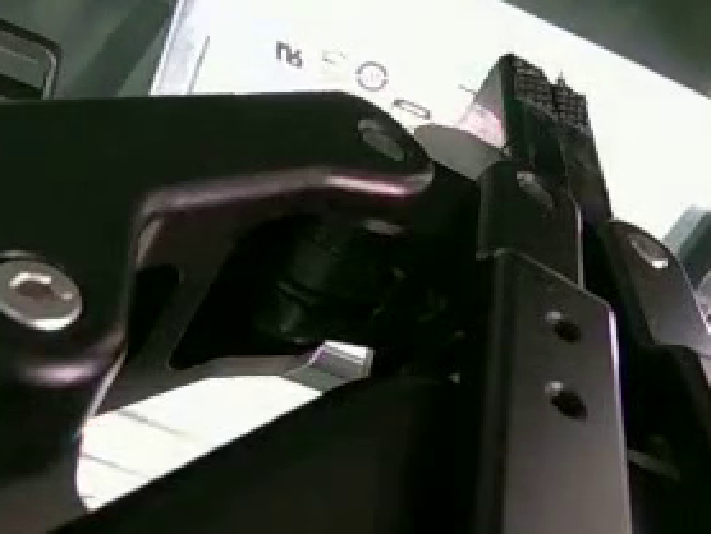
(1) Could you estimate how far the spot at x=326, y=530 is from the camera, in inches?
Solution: roughly 3.0 inches
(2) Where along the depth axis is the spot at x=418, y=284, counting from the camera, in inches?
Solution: roughly 4.8 inches
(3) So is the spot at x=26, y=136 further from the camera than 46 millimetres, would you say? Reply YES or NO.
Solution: YES
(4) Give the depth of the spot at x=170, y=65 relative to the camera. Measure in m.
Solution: roughly 0.214 metres
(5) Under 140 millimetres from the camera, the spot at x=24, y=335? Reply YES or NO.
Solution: YES
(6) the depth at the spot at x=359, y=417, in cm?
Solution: roughly 8.8 centimetres
